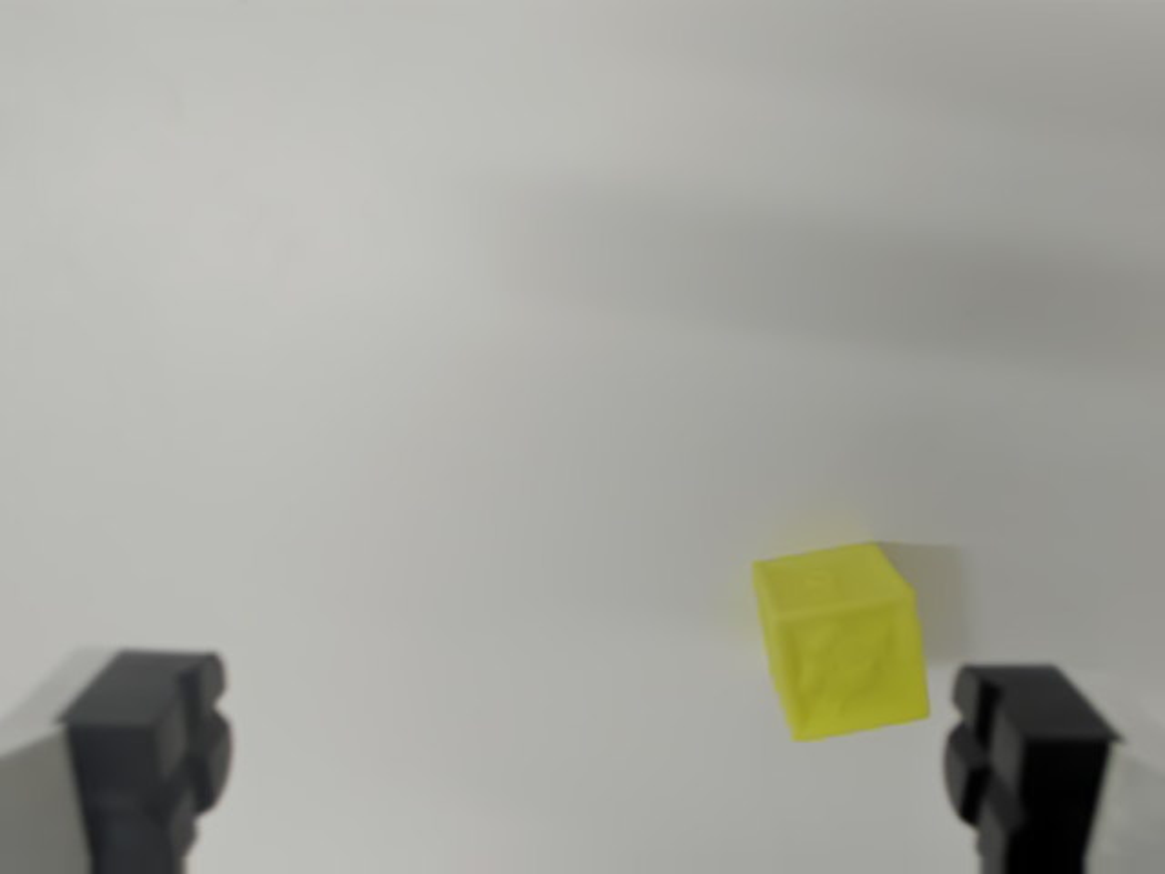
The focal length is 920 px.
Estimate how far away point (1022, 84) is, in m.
0.35
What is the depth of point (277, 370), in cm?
38.0
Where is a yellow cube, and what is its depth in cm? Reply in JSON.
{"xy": [840, 614], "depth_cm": 34.8}
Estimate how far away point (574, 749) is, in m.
0.42
